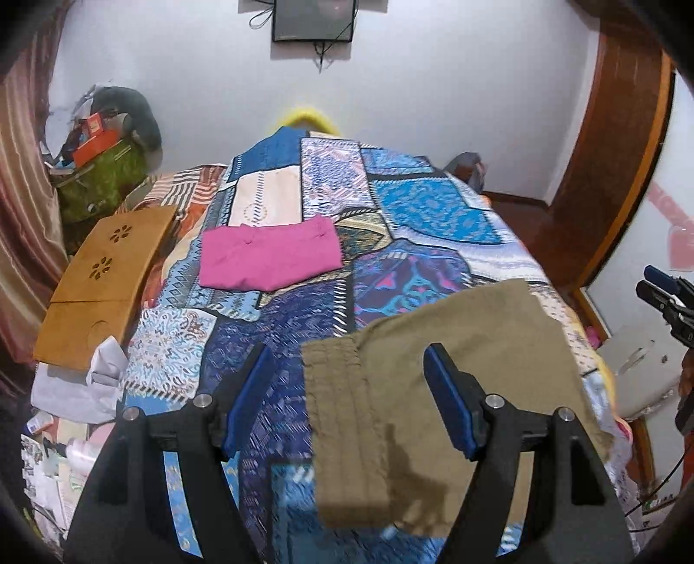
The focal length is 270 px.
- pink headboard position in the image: no pink headboard visible
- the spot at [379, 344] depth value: 25.6 centimeters
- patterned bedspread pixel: [304, 321]
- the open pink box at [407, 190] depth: not found
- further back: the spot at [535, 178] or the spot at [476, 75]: the spot at [535, 178]
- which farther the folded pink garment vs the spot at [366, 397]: the folded pink garment
